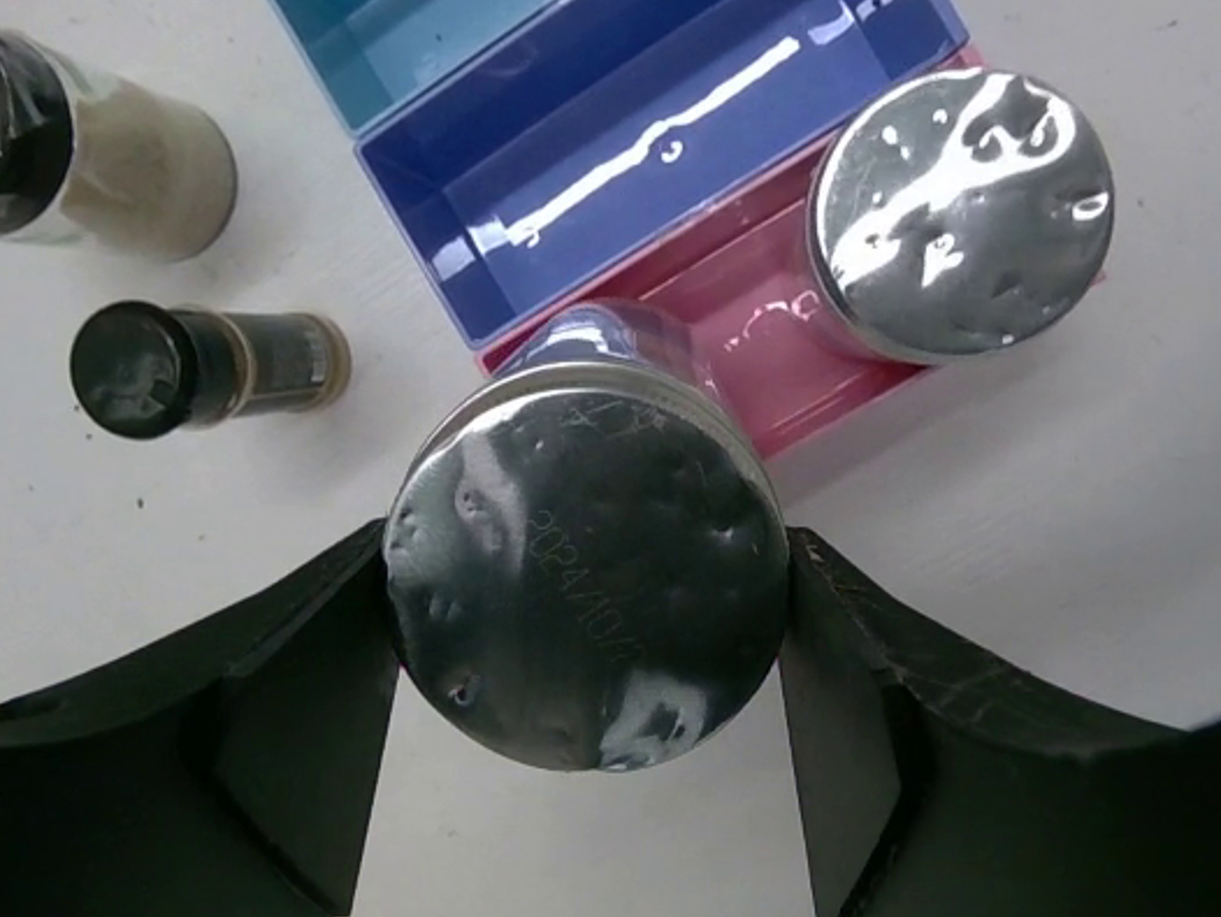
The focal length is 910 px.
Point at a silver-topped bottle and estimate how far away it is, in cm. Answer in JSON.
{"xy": [586, 551], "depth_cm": 12.2}
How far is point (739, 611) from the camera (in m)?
0.123
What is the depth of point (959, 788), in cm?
6.5
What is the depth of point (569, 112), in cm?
33.4
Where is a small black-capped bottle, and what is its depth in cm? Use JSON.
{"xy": [154, 370], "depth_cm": 26.3}
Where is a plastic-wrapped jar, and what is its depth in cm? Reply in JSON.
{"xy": [29, 145], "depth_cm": 26.3}
